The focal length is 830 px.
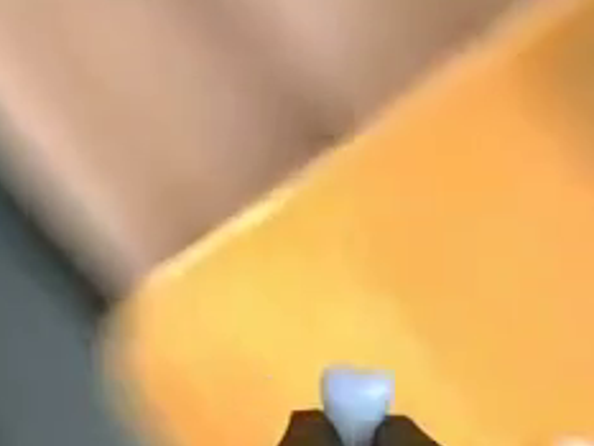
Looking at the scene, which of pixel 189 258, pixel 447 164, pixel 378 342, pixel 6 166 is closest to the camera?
pixel 189 258

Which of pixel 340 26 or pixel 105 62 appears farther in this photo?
pixel 105 62

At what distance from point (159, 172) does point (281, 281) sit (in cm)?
5.8

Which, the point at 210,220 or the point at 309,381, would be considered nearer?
the point at 309,381

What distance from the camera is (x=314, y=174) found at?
16.1 cm

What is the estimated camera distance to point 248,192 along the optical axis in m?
0.231

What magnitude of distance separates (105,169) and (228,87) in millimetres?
50

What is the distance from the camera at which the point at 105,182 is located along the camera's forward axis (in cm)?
24.7

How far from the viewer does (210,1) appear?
212 millimetres

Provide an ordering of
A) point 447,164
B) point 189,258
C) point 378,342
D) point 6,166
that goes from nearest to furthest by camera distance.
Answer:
point 189,258 < point 447,164 < point 378,342 < point 6,166

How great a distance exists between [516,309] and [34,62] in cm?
14.9

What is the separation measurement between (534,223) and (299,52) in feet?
0.232

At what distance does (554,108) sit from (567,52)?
0.012 metres

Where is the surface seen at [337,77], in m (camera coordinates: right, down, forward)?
(0.010, -0.035, 0.208)

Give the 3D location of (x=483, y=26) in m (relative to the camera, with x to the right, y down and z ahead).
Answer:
(0.042, -0.044, 0.190)

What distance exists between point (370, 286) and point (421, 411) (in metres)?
0.039

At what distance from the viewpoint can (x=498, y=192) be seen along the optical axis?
20.0 centimetres

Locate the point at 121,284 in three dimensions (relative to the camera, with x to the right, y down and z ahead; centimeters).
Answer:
(-5.6, 2.0, 26.2)

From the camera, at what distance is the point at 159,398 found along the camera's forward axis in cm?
17.5

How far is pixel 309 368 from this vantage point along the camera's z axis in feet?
0.687

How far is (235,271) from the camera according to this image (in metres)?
0.187

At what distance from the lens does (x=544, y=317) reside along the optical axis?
20.7cm

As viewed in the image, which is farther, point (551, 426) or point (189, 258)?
point (551, 426)
